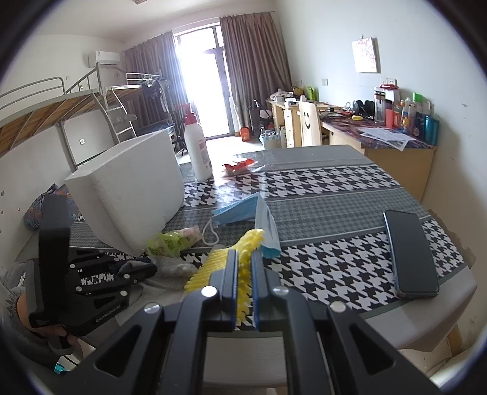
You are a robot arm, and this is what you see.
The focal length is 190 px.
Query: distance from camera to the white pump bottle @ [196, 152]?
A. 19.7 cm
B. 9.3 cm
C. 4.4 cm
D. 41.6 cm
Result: D.
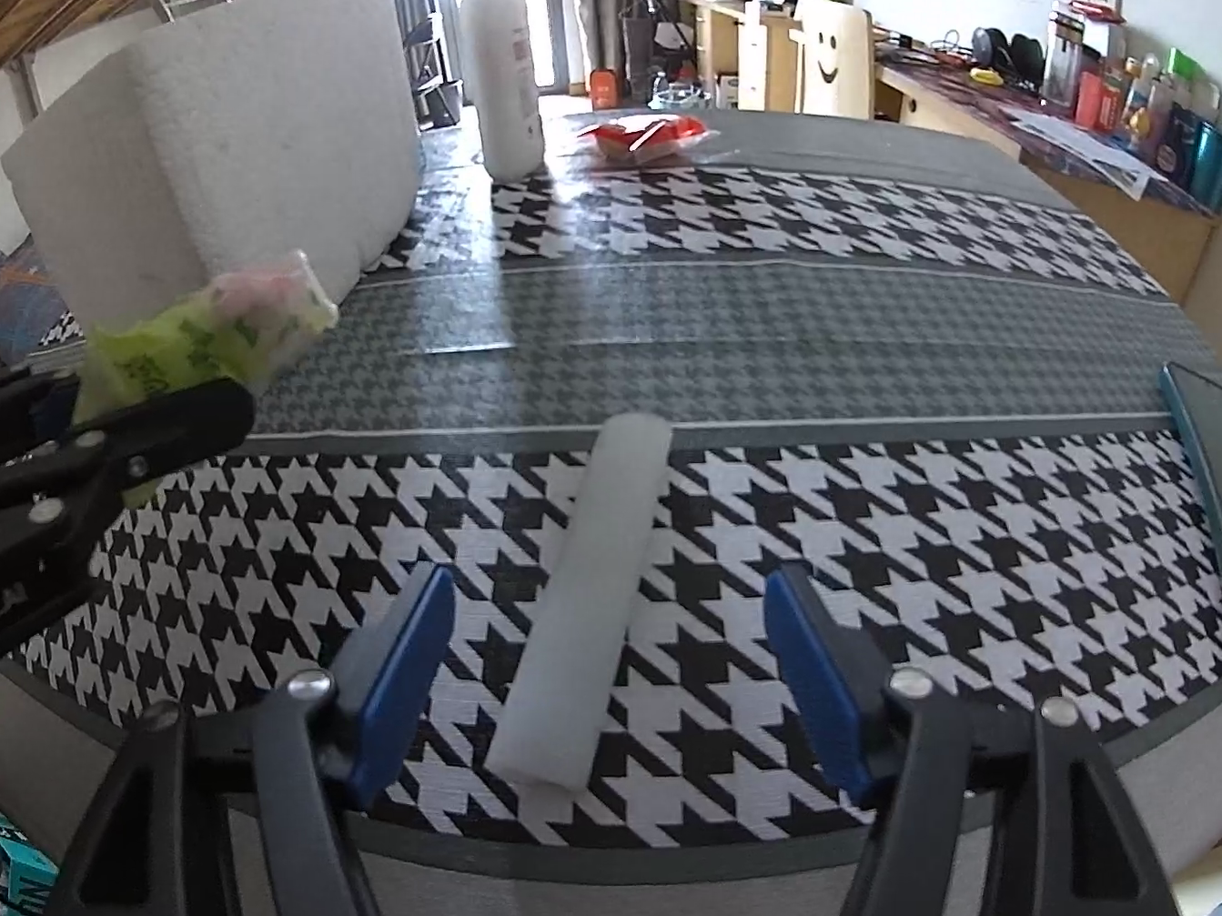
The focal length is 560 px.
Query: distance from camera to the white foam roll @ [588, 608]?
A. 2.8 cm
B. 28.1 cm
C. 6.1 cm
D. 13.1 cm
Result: D.
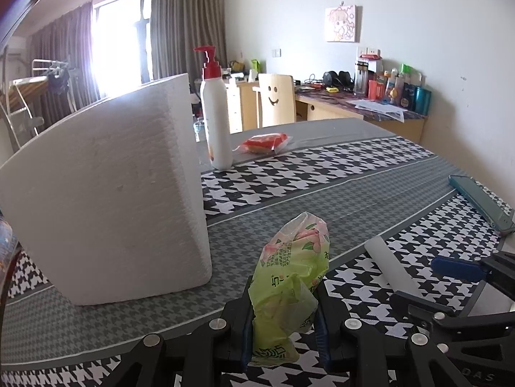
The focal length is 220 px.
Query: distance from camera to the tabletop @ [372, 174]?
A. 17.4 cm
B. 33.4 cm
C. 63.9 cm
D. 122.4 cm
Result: B.
